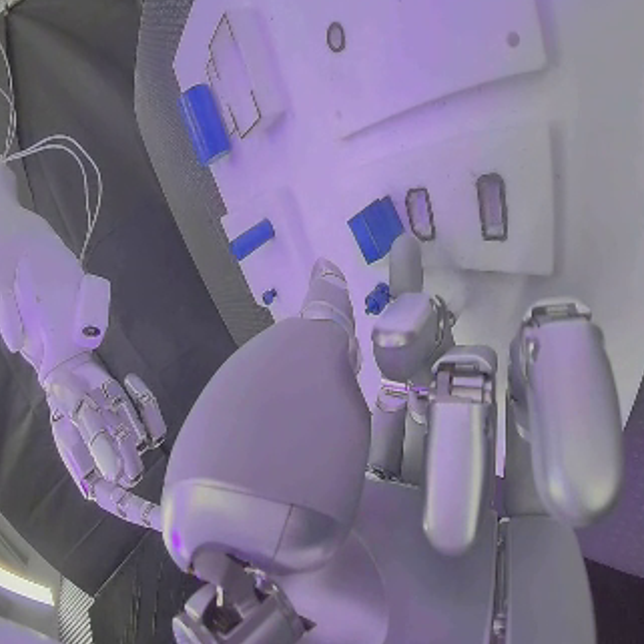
The surface at (x=442, y=177) lies at roughly 10.5 cm from the camera.
A string stretched from the surface at (x=356, y=289) to the surface at (x=231, y=281) would measure 26.5 cm.
The surface at (x=550, y=217) is at a depth of 7.6 cm.
The depth offset of the surface at (x=231, y=281) relative to the surface at (x=239, y=39) is 26.6 cm.
Measured from the camera, the farther of the surface at (x=279, y=105) and the surface at (x=356, y=289) is the surface at (x=356, y=289).
The surface at (x=191, y=125) and the surface at (x=442, y=177) sit about 21.8 cm from each other.
Looking through the camera, the surface at (x=191, y=125) is about 20.8 cm away.
The surface at (x=550, y=217) lies at a distance from the surface at (x=279, y=105) of about 16.1 cm.
